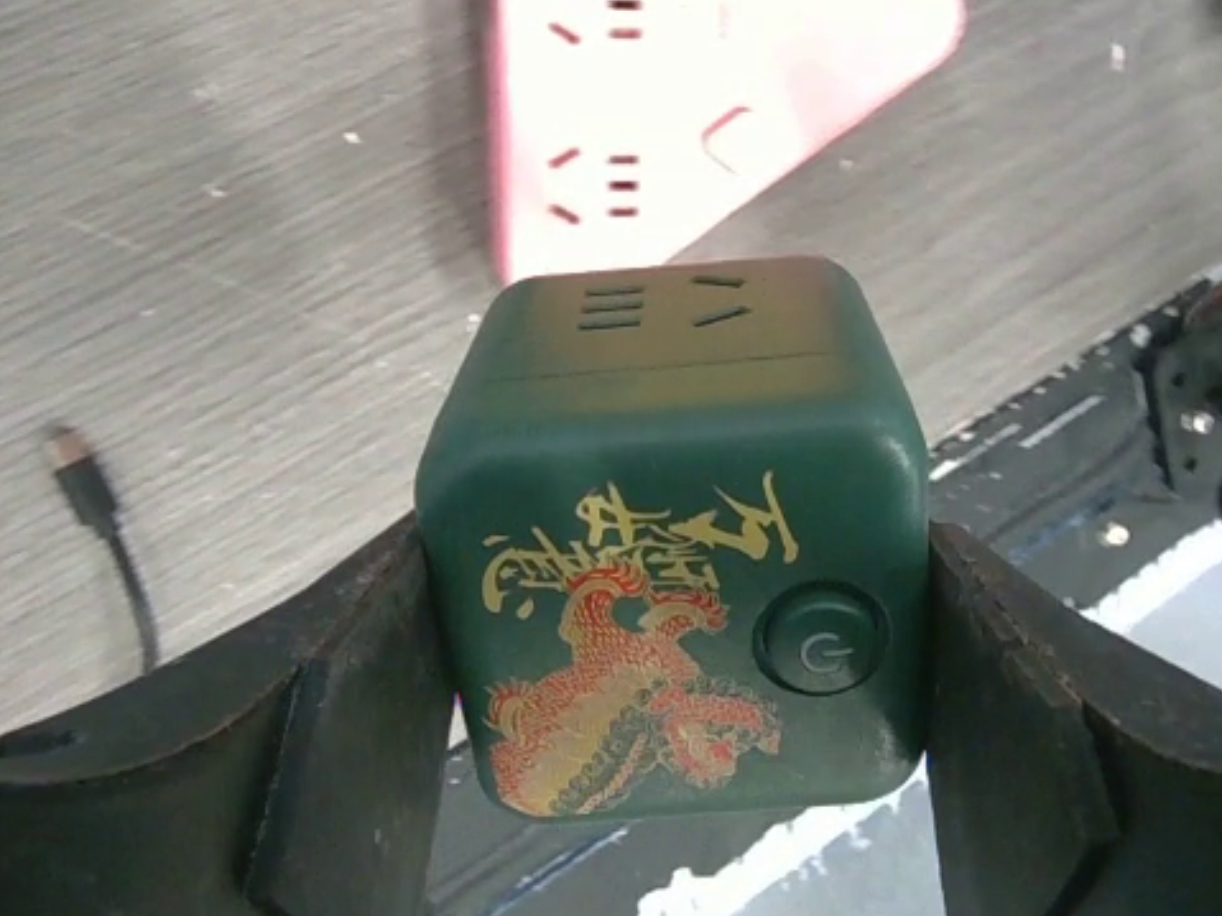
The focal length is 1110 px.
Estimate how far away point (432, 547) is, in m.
0.122
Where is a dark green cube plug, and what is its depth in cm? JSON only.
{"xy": [674, 455], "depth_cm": 11.6}
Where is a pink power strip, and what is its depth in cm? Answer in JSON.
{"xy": [690, 59], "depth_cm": 26.0}
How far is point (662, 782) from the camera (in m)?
0.131
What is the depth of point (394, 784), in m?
0.115
